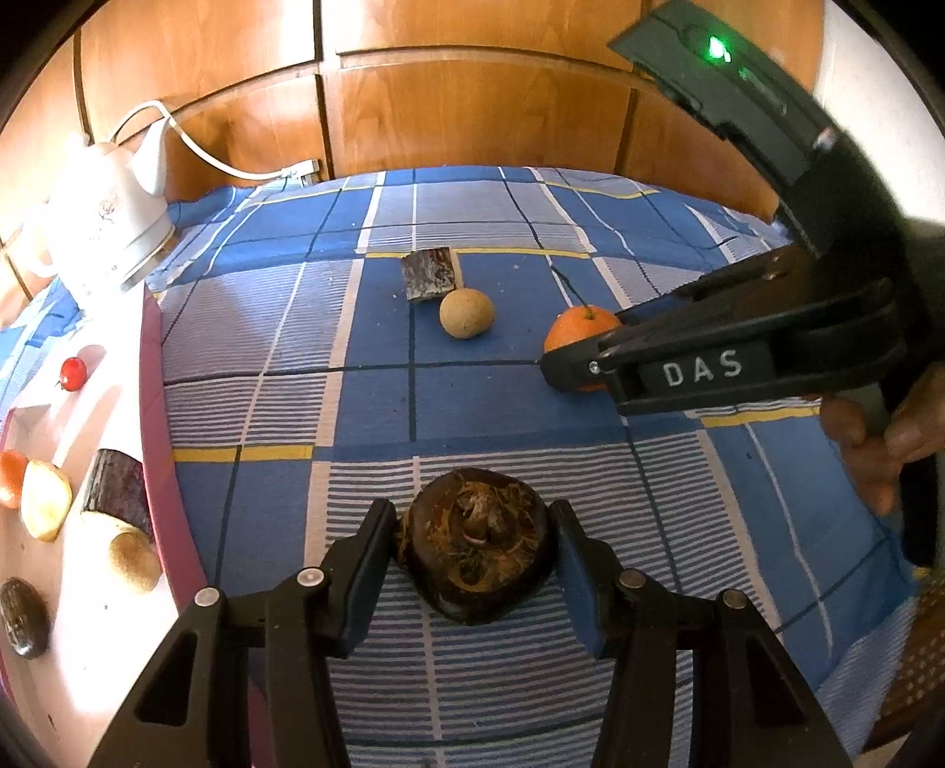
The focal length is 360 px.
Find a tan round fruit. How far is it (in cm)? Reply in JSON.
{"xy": [467, 313], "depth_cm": 17.2}
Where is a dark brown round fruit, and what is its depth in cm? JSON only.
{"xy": [473, 537], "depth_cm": 9.5}
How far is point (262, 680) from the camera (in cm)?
8.2
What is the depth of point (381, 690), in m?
0.087
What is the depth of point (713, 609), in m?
0.061
